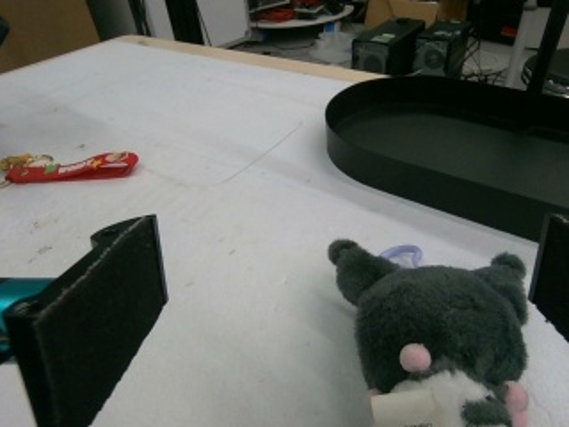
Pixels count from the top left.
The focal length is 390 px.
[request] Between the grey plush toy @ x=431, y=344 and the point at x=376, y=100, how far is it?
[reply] about 28.9 cm
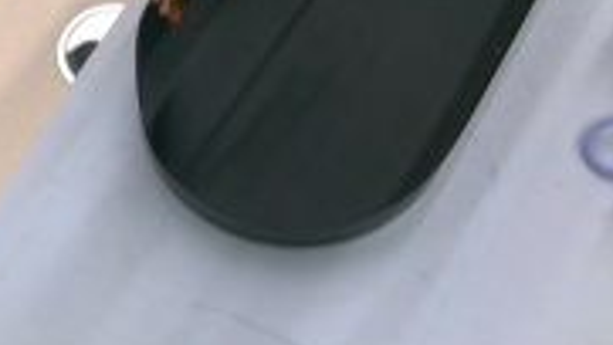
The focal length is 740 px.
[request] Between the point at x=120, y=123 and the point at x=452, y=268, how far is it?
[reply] about 16.7 cm
